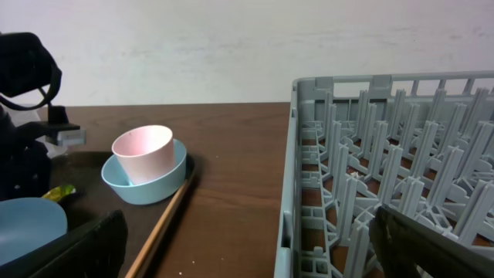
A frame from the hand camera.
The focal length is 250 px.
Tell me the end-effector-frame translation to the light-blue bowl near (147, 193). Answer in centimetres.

12.7 left / 12.8 down / 19.1 forward

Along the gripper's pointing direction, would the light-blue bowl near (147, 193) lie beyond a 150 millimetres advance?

Yep.

